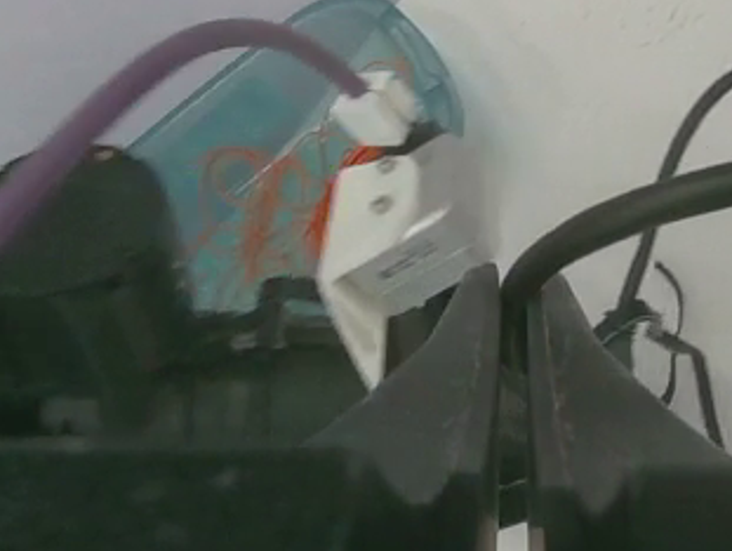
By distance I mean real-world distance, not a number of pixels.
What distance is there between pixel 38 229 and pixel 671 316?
35.5 centimetres

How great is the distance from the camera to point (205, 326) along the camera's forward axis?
30.6cm

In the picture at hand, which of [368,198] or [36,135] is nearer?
[368,198]

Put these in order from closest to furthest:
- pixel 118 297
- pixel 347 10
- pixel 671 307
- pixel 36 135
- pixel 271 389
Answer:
pixel 118 297 < pixel 271 389 < pixel 671 307 < pixel 347 10 < pixel 36 135

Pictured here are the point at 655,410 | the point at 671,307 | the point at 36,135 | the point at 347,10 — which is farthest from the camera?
the point at 36,135

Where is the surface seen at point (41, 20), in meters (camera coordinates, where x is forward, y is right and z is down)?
(0.705, -0.236, -0.189)

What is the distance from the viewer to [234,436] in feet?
0.990

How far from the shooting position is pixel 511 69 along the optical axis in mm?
671

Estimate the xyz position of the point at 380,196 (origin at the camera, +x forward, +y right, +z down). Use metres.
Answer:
(0.262, 0.004, -0.023)

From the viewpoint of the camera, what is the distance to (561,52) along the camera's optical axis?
0.649 meters

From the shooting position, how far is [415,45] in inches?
24.22

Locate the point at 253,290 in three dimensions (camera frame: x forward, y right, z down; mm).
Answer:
(720, -83, 10)

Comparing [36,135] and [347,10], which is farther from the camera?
[36,135]

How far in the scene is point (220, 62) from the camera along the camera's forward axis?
79.4cm

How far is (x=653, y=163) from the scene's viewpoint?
0.556 metres

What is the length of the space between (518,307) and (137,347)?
171 mm

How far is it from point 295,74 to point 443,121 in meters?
0.214

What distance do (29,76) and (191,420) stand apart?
50.0cm

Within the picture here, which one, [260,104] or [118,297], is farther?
[260,104]

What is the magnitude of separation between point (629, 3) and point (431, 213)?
1.483ft

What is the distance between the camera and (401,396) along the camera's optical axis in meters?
0.095

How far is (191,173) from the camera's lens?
767mm

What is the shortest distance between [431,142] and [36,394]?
13.9 centimetres
